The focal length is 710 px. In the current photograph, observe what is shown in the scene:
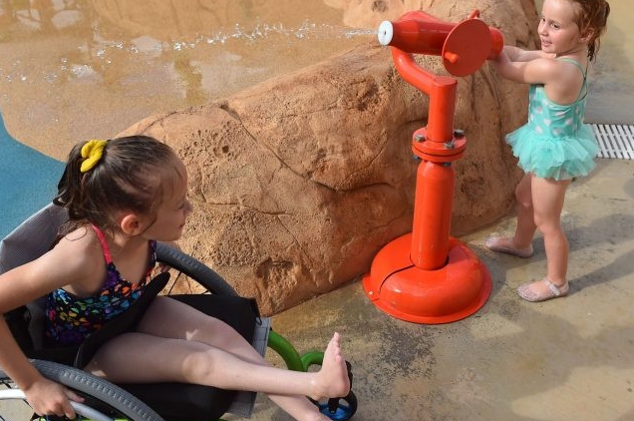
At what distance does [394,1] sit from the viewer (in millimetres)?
5341

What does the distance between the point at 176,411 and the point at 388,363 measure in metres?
0.92

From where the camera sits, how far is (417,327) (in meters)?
2.44

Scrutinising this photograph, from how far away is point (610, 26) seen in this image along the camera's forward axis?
4.91 m

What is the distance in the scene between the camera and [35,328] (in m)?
1.65

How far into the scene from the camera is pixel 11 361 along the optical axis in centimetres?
144

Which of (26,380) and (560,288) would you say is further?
(560,288)

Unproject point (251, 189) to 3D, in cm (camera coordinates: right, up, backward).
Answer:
(-22, 7, -241)

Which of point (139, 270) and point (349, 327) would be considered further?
point (349, 327)

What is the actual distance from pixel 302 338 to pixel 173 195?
1.04m

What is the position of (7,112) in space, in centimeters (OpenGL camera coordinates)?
(-190, 60, -435)

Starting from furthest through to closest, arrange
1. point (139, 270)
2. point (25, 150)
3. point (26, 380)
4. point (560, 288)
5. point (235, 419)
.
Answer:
point (25, 150), point (560, 288), point (235, 419), point (139, 270), point (26, 380)

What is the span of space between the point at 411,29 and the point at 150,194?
0.94 m

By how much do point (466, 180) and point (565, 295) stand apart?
1.97ft

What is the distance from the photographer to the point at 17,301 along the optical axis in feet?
4.75

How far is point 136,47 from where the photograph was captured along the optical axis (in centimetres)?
520

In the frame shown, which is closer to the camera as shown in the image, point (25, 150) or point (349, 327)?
point (349, 327)

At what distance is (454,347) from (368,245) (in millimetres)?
515

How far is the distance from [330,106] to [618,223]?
137cm

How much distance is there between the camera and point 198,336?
1.69 meters

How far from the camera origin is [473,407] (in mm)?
2140

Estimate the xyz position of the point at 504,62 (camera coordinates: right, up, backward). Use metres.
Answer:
(0.59, 0.46, -2.19)

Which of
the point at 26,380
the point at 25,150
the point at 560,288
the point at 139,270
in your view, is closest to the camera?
the point at 26,380
